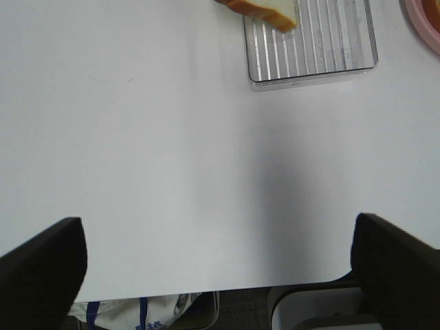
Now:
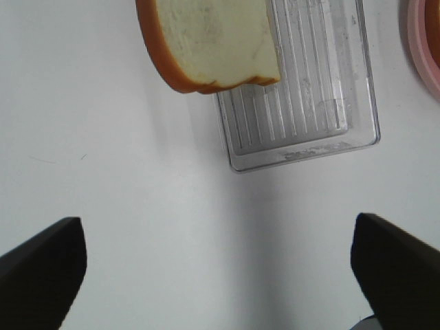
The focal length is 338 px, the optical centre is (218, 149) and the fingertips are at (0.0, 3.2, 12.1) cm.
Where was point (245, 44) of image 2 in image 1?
out of view
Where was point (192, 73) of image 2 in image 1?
out of view
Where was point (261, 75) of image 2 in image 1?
[280, 11]
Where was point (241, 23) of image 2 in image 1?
out of view
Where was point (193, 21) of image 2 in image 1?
out of view
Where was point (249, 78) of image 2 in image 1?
[270, 9]
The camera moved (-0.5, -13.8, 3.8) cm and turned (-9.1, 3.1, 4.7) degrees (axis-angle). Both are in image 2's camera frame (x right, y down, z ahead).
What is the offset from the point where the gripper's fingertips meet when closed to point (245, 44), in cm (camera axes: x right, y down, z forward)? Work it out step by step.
Same point in image 1: out of view, so can't triangulate
Estimated depth ≈ 27.7 cm
Right of the camera = (x - centre x) * depth / focal length = (245 - 218) * 27.7 / 338 = 2.2 cm
Down from the camera = (y - centre y) * depth / focal length = (44 - 149) * 27.7 / 338 = -8.6 cm
From the fingertips = (right, down, depth) - fingertips = (2.2, -8.6, 27.7) - (0.0, 3.2, 12.1) = (2.2, -11.8, 15.6) cm
Between the fingers? no
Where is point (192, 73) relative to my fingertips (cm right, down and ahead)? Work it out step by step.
Same point in image 1: out of view, so can't triangulate
Estimated depth ≈ 23.6 cm
Right of the camera = (x - centre x) * depth / focal length = (192 - 218) * 23.6 / 338 = -1.8 cm
Down from the camera = (y - centre y) * depth / focal length = (73 - 149) * 23.6 / 338 = -5.3 cm
From the fingertips = (right, down, depth) - fingertips = (-1.8, -5.3, 23.6) - (0.0, 3.2, 12.1) = (-1.8, -8.5, 11.5) cm
Between the fingers? no
